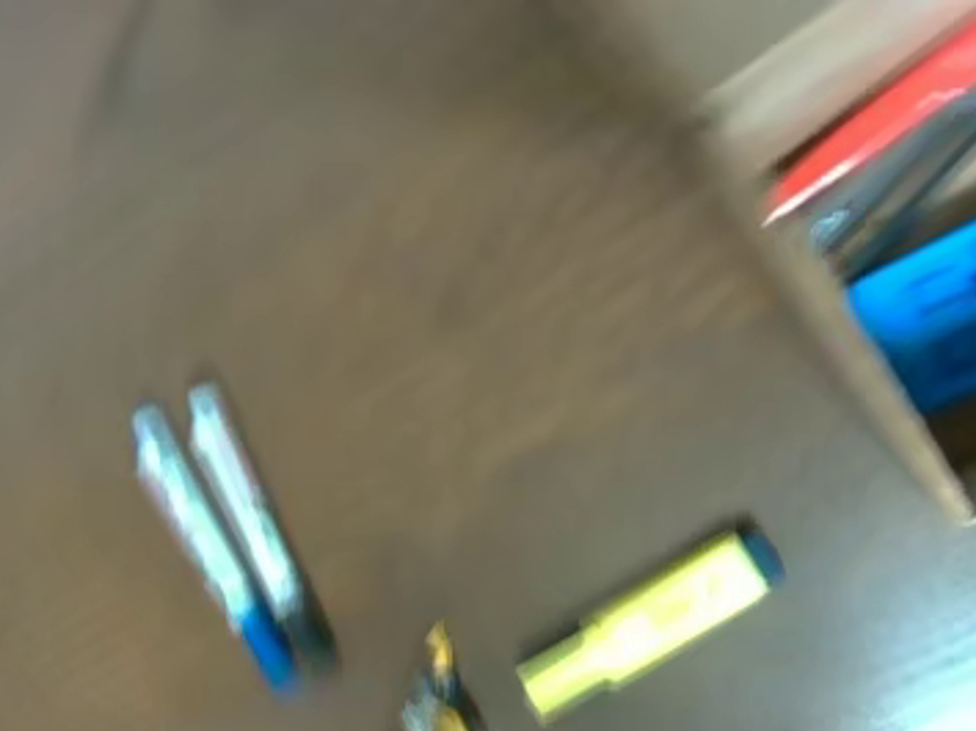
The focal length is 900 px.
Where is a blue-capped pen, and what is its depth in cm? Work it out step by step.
Location: (166, 473)
Opposite edges: (136, 415), (283, 690)
Span in pixels = √((283 − 136)² + (690 − 415)²) = 312 px
Actual span ≈ 15.1 cm
Depth = focal length × actual span / span in pixels = 900 × 15.1 / 312 = 43.6 cm
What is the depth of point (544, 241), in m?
0.37
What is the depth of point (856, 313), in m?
0.32
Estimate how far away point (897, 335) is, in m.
0.31
